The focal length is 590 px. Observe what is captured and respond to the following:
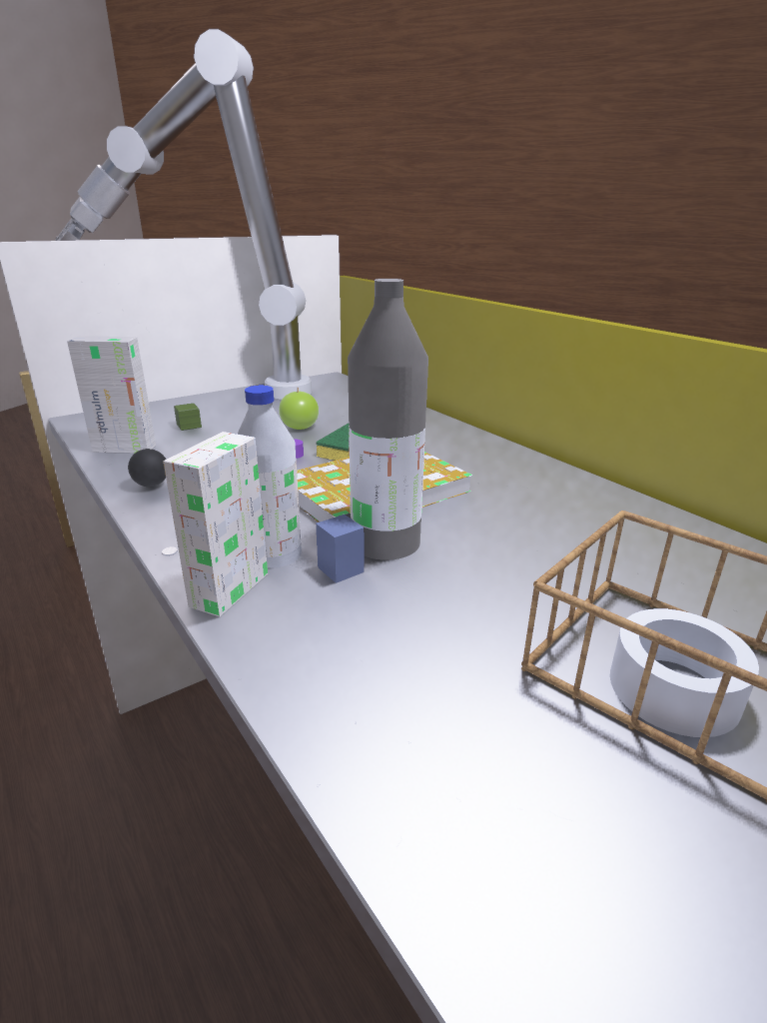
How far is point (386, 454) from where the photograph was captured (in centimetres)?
65.2

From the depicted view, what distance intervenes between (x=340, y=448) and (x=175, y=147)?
4.159 meters

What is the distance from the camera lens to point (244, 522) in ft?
2.034

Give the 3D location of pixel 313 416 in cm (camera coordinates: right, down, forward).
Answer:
(-13.0, -17.6, 109.9)

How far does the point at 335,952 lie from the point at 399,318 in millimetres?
1073

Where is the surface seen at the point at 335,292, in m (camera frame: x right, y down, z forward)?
(-0.116, -0.526, 1.426)

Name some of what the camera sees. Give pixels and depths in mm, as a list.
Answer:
- box (218,519): 578 mm
- ball (147,468): 857 mm

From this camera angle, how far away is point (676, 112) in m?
2.985

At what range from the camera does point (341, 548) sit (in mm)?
655

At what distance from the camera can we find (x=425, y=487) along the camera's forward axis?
32.95 inches

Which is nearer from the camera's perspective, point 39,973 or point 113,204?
point 39,973

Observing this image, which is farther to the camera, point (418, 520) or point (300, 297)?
point (300, 297)

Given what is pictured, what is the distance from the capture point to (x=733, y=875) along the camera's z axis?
0.381 metres

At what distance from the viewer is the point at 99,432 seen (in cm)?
99.3

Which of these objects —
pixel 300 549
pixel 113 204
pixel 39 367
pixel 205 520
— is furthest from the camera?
pixel 113 204

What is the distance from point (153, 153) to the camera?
3.864 ft

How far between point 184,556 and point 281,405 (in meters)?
0.557

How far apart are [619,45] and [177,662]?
350.9cm
